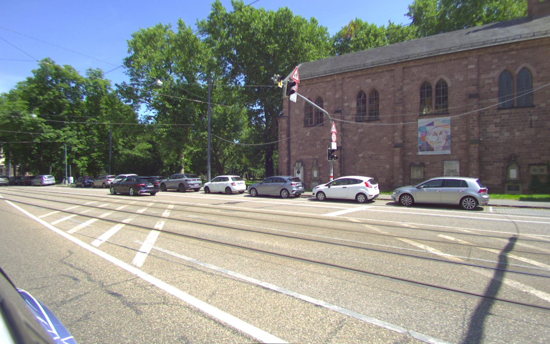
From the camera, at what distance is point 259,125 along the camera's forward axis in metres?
42.7

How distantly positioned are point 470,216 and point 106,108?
54.7 metres

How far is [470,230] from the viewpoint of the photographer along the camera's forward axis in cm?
794

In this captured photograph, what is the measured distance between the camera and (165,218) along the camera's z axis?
10123mm

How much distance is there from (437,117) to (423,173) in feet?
12.9

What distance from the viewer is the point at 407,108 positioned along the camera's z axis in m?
21.1

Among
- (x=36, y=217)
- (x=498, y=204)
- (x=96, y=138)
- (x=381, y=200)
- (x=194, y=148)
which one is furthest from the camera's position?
(x=194, y=148)

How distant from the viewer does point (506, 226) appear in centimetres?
878

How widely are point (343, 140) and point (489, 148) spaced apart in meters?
9.68

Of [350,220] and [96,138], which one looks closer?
[350,220]

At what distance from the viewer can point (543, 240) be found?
6.59m

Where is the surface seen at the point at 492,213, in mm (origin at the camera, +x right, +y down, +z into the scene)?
(9583, 1807, 12351)

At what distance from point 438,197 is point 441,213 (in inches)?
56.9

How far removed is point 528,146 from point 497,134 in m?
1.75

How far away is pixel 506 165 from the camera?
18224mm

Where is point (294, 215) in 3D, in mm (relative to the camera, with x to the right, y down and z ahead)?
(928, 1671, 11135)

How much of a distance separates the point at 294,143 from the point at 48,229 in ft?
65.1

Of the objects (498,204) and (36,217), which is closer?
(36,217)

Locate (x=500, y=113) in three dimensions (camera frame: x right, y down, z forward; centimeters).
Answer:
(1482, -362, 1846)

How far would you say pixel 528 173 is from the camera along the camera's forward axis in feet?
58.0

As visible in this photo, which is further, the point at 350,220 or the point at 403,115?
the point at 403,115

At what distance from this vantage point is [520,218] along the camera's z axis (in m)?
11.0

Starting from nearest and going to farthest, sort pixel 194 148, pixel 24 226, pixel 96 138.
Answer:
pixel 24 226
pixel 96 138
pixel 194 148
